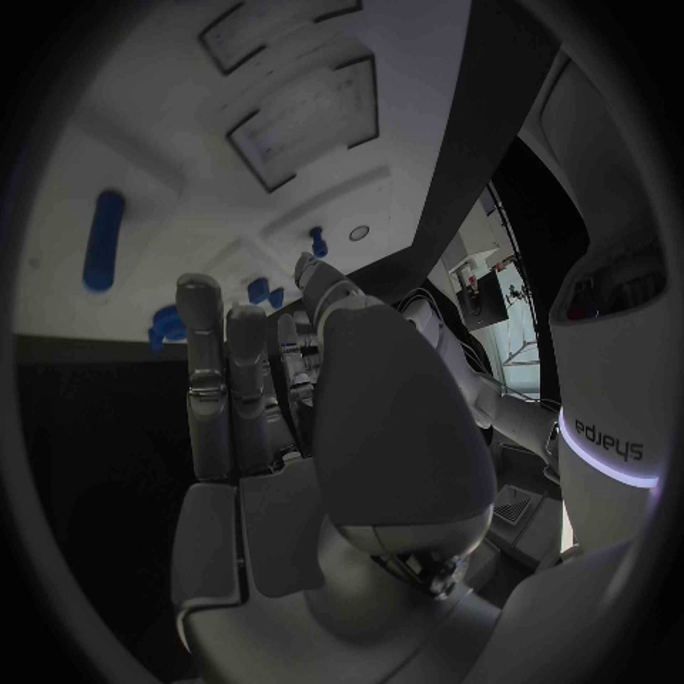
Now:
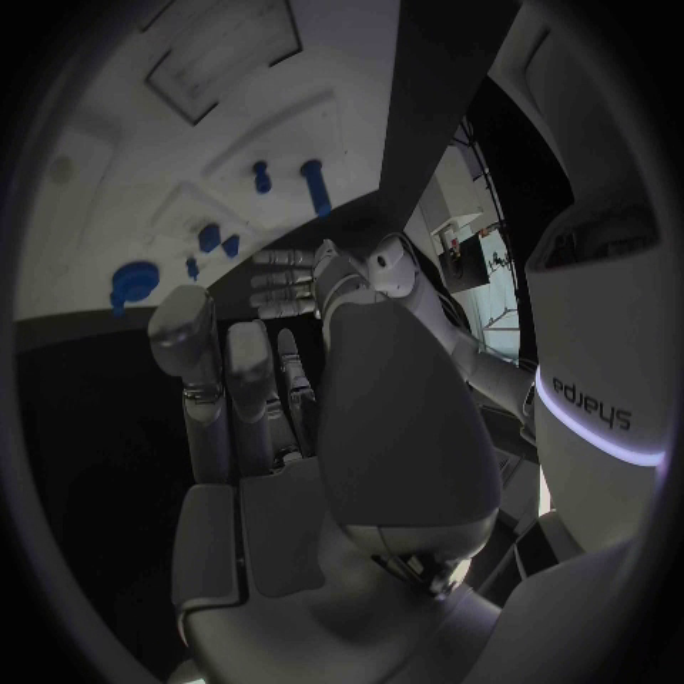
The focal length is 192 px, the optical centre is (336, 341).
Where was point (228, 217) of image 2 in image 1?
[278, 272]
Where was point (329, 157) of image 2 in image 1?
[376, 223]
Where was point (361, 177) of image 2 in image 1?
[398, 237]
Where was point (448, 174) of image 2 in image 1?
hidden
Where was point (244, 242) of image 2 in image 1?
[288, 295]
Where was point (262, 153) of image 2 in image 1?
[320, 219]
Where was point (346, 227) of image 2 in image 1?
[378, 279]
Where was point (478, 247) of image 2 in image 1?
[495, 282]
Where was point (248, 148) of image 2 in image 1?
[309, 215]
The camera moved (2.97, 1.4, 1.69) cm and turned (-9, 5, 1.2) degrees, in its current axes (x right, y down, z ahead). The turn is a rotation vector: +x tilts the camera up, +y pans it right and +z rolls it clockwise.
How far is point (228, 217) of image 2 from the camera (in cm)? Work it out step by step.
In image 1: (278, 272)
Lens distortion: too large to triangulate
Estimated depth ~ 16.5 cm
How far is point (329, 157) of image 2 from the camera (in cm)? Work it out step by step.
In image 1: (376, 223)
Lens distortion: too large to triangulate
Estimated depth ~ 15.1 cm
